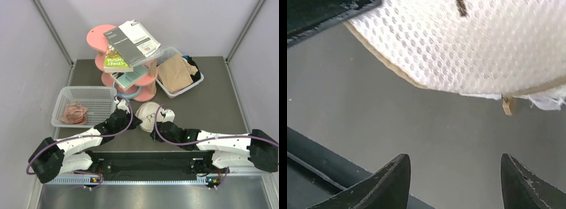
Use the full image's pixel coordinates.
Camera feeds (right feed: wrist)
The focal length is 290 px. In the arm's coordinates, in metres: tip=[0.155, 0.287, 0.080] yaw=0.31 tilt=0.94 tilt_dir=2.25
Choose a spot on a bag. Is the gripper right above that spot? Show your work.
Bag: at (522, 21)
Spot straight below the gripper: (497, 146)
Offset right in the image ~ 0.033 m
Offset up in the image ~ 0.067 m
Image right, in the arm's axes = (cos(yaw), sin(yaw)) = (cos(0.31), sin(0.31)) = (0.952, 0.305)
Image up, in the arm's axes = (-sin(yaw), cos(yaw)) = (-0.305, 0.952)
Move = offset right * image right + offset up * image up = 0.033 * (0.952, 0.305) + 0.067 * (-0.305, 0.952) = (0.011, 0.074) m
Target = tip + move = (0.155, 0.287) + (0.011, 0.074) = (0.166, 0.361) m
Distance to move = sqrt(0.011**2 + 0.074**2) = 0.075 m
Lined up (within 0.02 m)? 0.075 >= 0.02, so no
